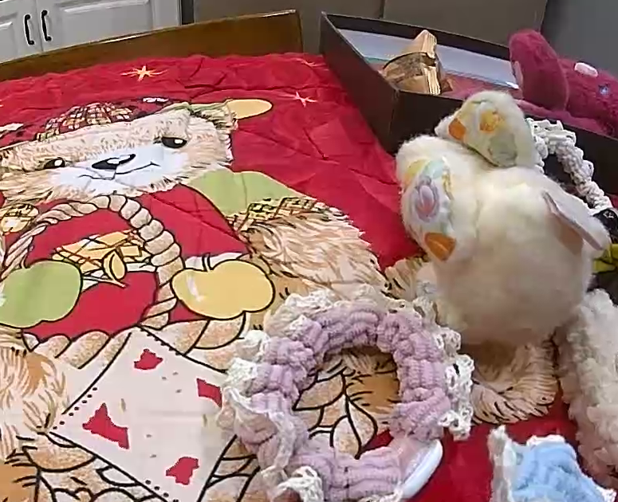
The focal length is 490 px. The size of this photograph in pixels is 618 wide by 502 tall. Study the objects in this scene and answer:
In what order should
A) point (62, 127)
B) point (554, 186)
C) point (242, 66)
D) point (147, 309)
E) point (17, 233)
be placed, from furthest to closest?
point (242, 66), point (62, 127), point (17, 233), point (147, 309), point (554, 186)

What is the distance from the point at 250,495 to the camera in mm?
105

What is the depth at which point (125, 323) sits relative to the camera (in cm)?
14.3

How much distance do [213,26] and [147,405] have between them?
50.1 cm

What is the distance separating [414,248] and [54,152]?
0.188m

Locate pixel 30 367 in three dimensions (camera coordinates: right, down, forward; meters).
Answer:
(-0.082, 0.031, 0.125)

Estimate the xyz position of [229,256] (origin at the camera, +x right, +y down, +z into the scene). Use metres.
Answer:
(-0.028, 0.002, 0.175)

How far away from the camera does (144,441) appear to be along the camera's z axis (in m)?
0.112

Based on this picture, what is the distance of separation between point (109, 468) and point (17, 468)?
2.6 centimetres

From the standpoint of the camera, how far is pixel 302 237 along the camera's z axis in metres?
0.189

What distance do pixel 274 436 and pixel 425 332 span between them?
0.053 m

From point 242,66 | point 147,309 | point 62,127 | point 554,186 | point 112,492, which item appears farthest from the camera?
point 242,66

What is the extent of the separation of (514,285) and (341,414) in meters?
0.059

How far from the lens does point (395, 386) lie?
13.8 centimetres

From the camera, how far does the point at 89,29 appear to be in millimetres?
1322

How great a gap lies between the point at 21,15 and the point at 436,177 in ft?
5.246

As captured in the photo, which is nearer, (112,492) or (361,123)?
(112,492)

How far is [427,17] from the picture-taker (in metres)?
1.105

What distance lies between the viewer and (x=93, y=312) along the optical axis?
5.72 inches

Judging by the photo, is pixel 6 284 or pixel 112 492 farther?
pixel 6 284

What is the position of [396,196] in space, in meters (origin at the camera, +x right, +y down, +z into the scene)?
(0.040, -0.026, 0.225)

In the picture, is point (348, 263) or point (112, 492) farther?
point (348, 263)

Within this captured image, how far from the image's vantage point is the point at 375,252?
0.187 m
